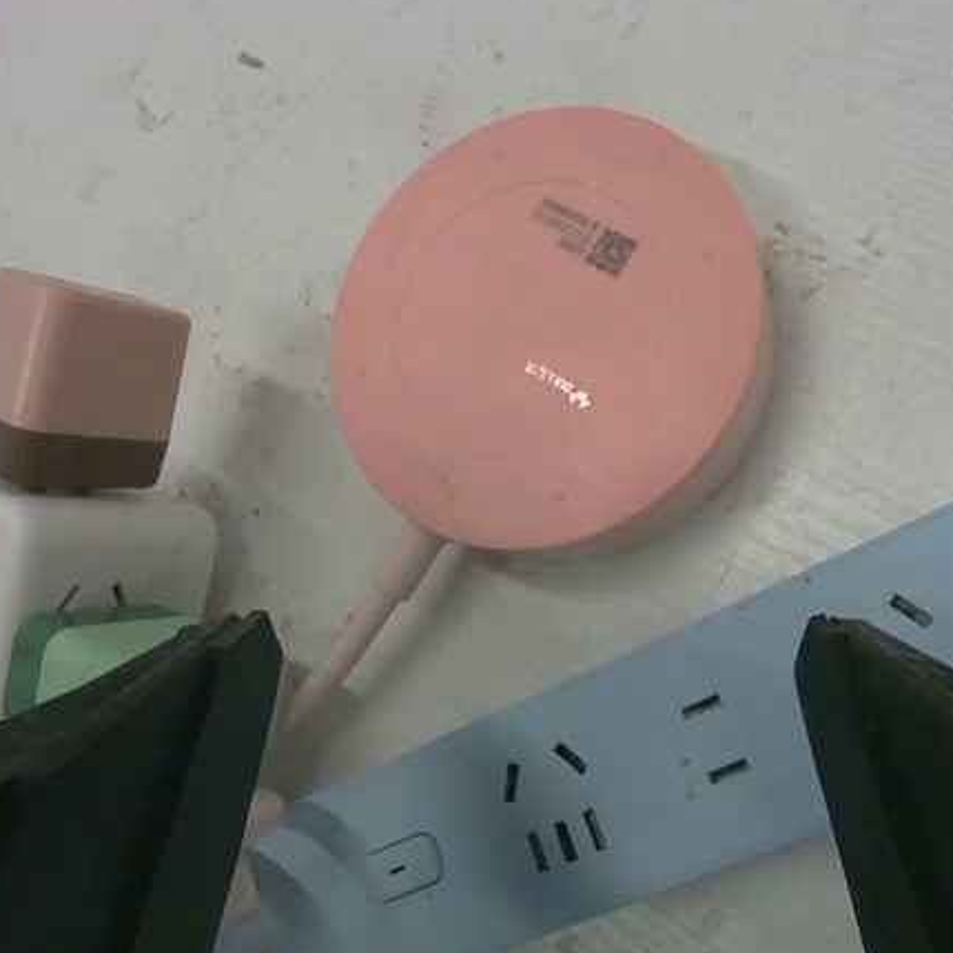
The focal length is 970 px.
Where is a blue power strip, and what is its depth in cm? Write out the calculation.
Location: (628, 783)
Edge pixels: (595, 667), (683, 883)
Apparent size = √((683 - 595)² + (883 - 667)²) = 233 px
Physical size ≈ 4.3 cm
Depth = focal length × physical size / apparent size = 970 × 4.3 / 233 = 17.9 cm
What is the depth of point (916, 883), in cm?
10.6
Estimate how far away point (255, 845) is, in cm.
21.2
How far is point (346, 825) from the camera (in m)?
0.20
